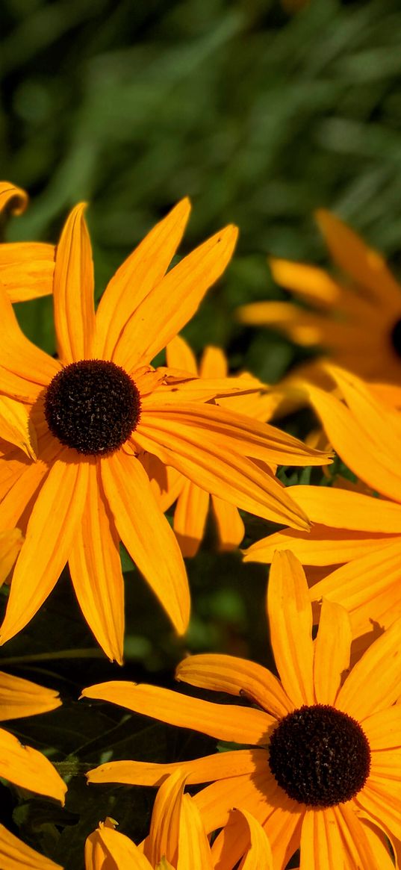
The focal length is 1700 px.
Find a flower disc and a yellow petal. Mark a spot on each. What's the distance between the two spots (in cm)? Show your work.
Flower disc: at (319, 756), depth: about 28.2 cm
Yellow petal: at (98, 570), depth: about 29.3 cm
Gap across the image: about 4.8 cm
Depth gap = 29.3 - 28.2 = 1.1 cm
Total distance = sqrt(gap across the image^2 + depth gap^2) = sqrt(4.8^2 + 1.1^2) = 4.9 cm
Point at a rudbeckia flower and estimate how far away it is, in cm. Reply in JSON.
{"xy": [186, 487], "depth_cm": 33.8}
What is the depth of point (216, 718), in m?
0.29
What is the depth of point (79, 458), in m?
0.31
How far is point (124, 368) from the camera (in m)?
0.32
